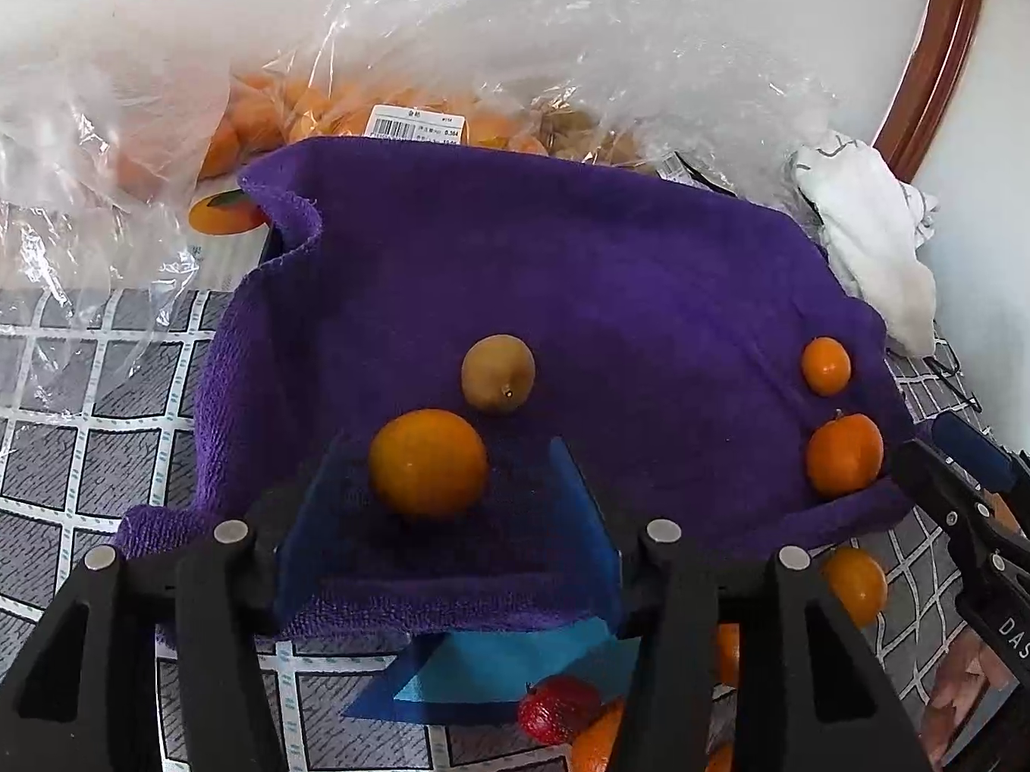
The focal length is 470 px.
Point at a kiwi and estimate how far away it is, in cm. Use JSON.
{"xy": [498, 373], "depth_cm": 15.4}
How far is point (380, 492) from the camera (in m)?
0.126
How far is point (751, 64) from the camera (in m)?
0.267
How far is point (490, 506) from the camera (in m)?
0.143
